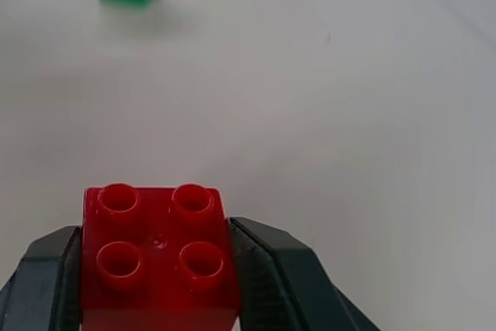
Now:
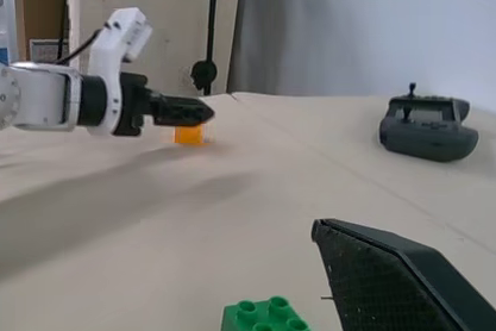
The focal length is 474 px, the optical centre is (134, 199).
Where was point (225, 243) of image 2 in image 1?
[184, 13]
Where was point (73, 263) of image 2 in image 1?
[2, 11]
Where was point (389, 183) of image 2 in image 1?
out of view
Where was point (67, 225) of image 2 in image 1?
out of view
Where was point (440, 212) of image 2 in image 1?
[479, 17]
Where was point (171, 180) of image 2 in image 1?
out of view
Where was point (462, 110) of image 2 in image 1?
out of view
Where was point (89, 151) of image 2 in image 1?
out of view
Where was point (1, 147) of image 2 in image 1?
out of view
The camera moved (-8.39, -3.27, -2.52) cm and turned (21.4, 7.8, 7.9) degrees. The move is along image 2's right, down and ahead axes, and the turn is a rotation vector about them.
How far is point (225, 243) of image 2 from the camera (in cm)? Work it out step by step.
In image 1: (184, 13)
Lens distortion: small
Corrected for the turn = (184, 13) rotated by (-21.4, -7.8, -7.9) degrees = (105, 198)
Shift in x = 105 − 225 = -120 px
Pixels from centre = 105 − 134 = -29 px
Depth = (focal length × move right − pixels from centre × move ahead) / shift = (474 × (-8.39) − (-29) × (-2.52)) / (-120) = (-3976.86 − 73.08) / (-120) = -4049.94 / (-120) = 33.7 cm
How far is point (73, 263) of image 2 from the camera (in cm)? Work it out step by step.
In image 1: (2, 11)
Lens distortion: small
Corrected for the turn = (2, 11) rotated by (-21.4, -7.8, -7.9) degrees = (-72, 216)
Shift in x = -72 − 73 = -145 px
Pixels from centre = -72 − 134 = -206 px
Depth = (focal length × move right − pixels from centre × move ahead) / shift = (474 × (-8.39) − (-206) × (-2.52)) / (-145) = (-3976.86 − 519.12) / (-145) = -4495.98 / (-145) = 31.0 cm
